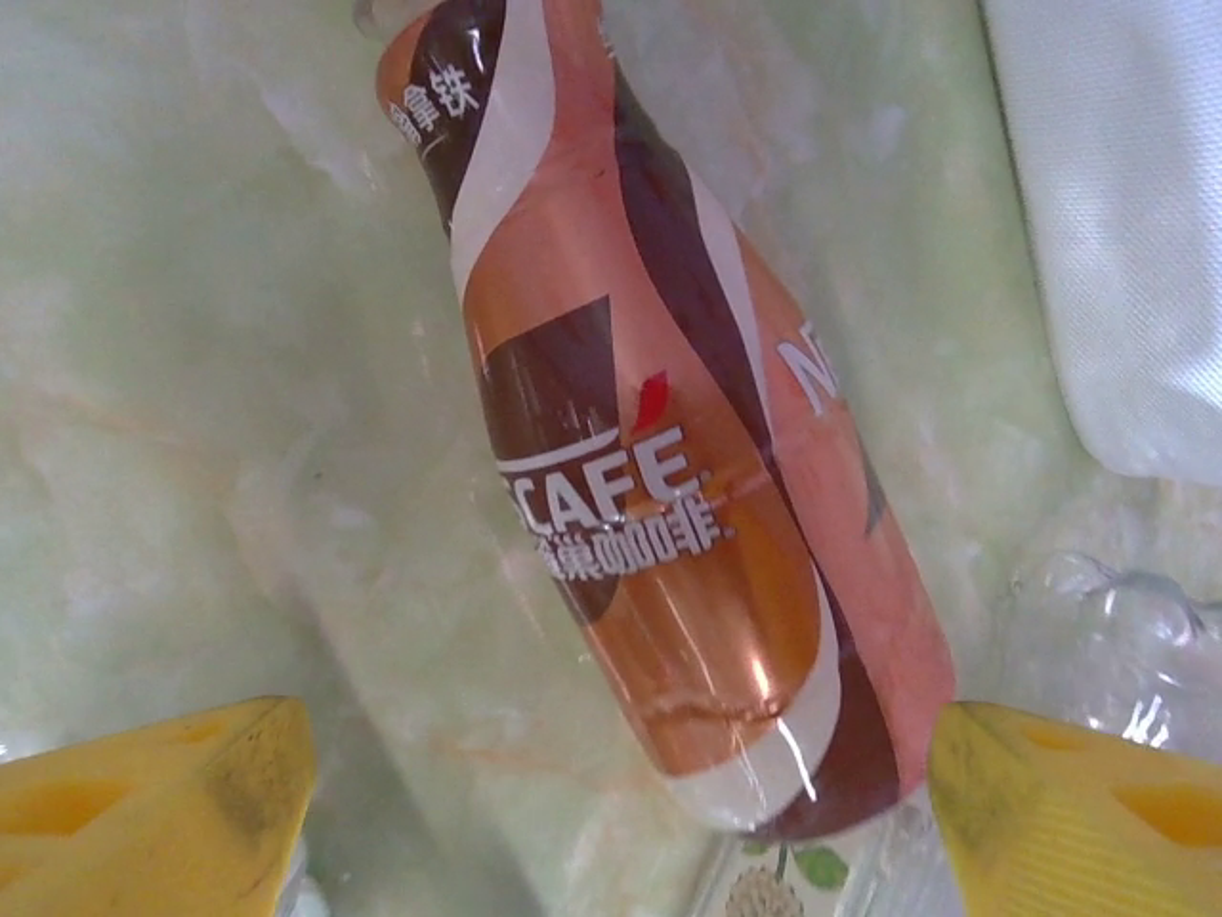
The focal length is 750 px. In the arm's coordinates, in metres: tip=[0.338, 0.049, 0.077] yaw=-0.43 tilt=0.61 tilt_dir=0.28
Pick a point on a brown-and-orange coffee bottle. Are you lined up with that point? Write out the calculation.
Brown-and-orange coffee bottle: pixel (648, 478)
Where the gripper would land if lowered straight down: (477, 570)
Offset right in the picture ≈ 0.009 m
Offset up in the picture ≈ 0.025 m
Picture right, in the arm's axes = (cos(yaw), sin(yaw)) = (cos(-0.43), sin(-0.43)) = (0.909, -0.417)
Picture up, in the arm's axes = (-sin(yaw), cos(yaw)) = (0.417, 0.909)
Move = offset right × picture right + offset up × picture up = 0.009 × (0.909, -0.417) + 0.025 × (0.417, 0.909) = (0.019, 0.019) m
New position = tip + move = (0.338, 0.049) + (0.019, 0.019) = (0.357, 0.068) m
Length of the move = √(0.019² + 0.019²) = 0.027 m
Lined up (within 0.02 m)? 0.027 ≥ 0.02, so no
